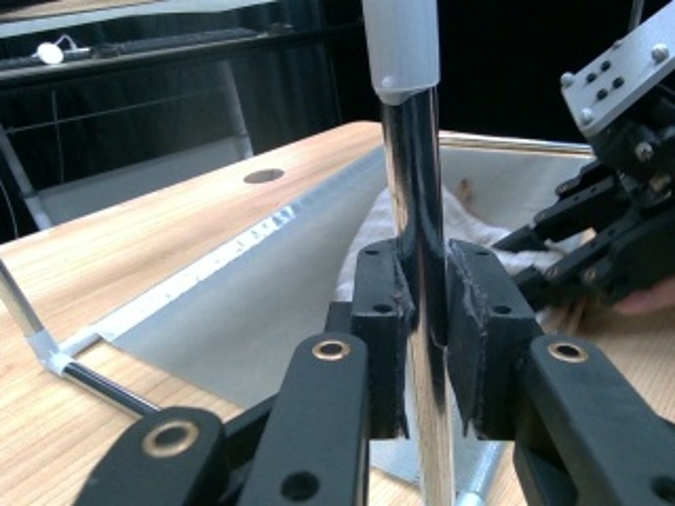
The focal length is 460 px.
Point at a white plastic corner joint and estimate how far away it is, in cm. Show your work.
Pixel: (401, 20)
Opposite edges: (370, 52), (437, 52)
Span in the image = 437 - 370 = 67 px
Physical span ≈ 1.2 cm
Distance from the camera = focal length · physical span / span in the image = 460 · 1.2 / 67 = 8.2 cm
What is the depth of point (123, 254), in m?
0.414
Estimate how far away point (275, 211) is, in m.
0.462
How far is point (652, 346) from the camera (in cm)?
24.8
